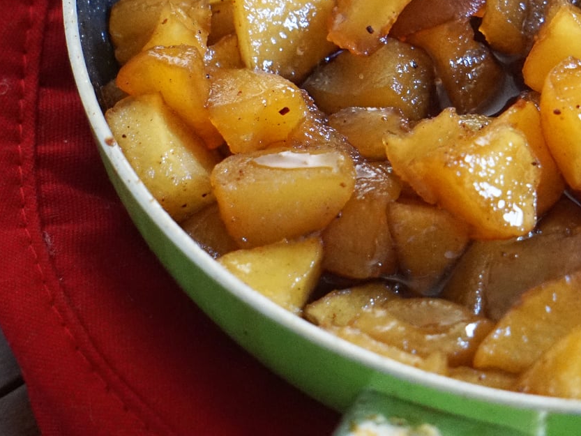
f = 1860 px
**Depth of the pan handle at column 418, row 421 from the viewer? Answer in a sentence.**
Relative to the camera, the pan handle at column 418, row 421 sits at a depth of 316 millimetres.

